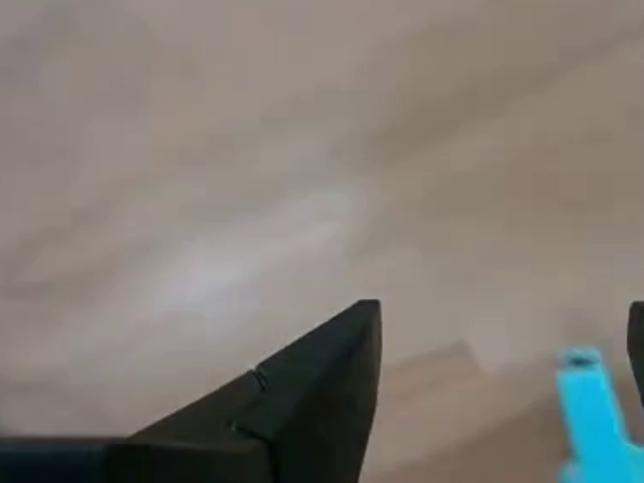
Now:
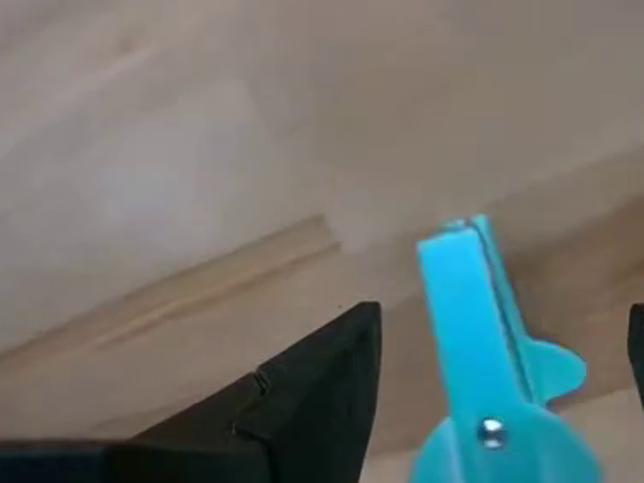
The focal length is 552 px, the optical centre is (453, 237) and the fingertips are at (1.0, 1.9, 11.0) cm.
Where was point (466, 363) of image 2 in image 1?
[603, 473]
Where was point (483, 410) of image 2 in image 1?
out of view
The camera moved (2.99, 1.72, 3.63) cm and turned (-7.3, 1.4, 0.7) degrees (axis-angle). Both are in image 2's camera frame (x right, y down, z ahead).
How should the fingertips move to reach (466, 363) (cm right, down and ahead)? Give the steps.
In image 1: (603, 473)
Lens distortion: small
With the camera's turn undone = (603, 473) rotated by (7.3, -1.4, -0.7) degrees = (585, 391)
Parallax in x = 585 - 466 = 119 px
Pixels from centre = 585 - 453 = 132 px
Depth = (focal length × move right - pixels from centre × move ahead) / parallax = (552 × 2.99 - 132 × 3.63) / 119 = (1650.48 - 479.16) / 119 = 1171.32 / 119 = 9.8 cm
Right of the camera = (x - centre x) × depth / focal length = (466 - 453) × 9.8 / 552 = 0.2 cm
Down from the camera = (y - centre y) × depth / focal length = (363 - 237) × 9.8 / 552 = 2.2 cm
From the fingertips = (right, down, depth) - fingertips = (0.2, 2.2, 9.8) - (1.0, 1.9, 11.0) = (-0.8, 0.3, -1.2) cm
Between the fingers? yes
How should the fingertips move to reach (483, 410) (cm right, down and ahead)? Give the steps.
In image 1: out of view, so can't triangulate
Depth ≈ 9.1 cm
Right of the camera = (x - centre x) × depth / focal length = (483 - 453) × 9.1 / 552 = 0.5 cm
Down from the camera = (y - centre y) × depth / focal length = (410 - 237) × 9.1 / 552 = 2.9 cm
From the fingertips = (right, down, depth) - fingertips = (0.5, 2.9, 9.1) - (1.0, 1.9, 11.0) = (-0.5, 1.0, -1.9) cm
Between the fingers? yes
